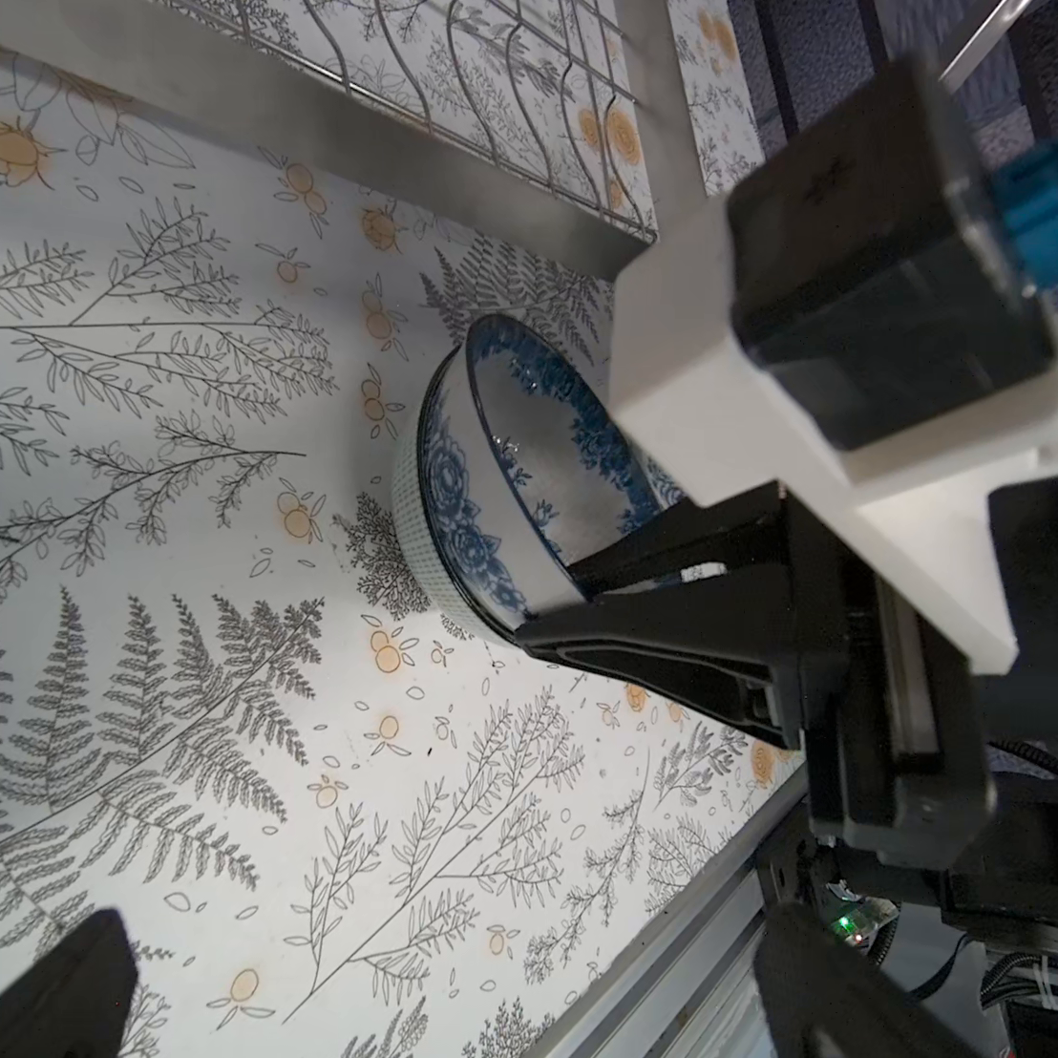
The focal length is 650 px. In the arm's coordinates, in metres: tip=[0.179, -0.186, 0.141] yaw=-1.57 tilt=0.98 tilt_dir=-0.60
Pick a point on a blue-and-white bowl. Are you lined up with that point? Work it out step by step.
Blue-and-white bowl: pixel (497, 522)
Going straight down, the gripper lands at: (160, 856)
Error right in the image ≈ 0.049 m
Error up in the image ≈ 0.082 m
Image right, in the arm's axes = (cos(yaw), sin(yaw)) = (cos(-1.57), sin(-1.57)) = (0.001, -1.000)
Image up, in the arm's axes = (-sin(yaw), cos(yaw)) = (1.000, 0.001)
Move = error right · image right + error up · image up = 0.049 · (0.001, -1.000) + 0.082 · (1.000, 0.001) = (0.082, -0.049) m
New position = tip + move = (0.179, -0.186) + (0.082, -0.049) = (0.261, -0.235) m
Distance to move = √(0.082² + (-0.049)²) = 0.096 m
Lined up (within 0.02 m)? 0.096 ≥ 0.02, so no
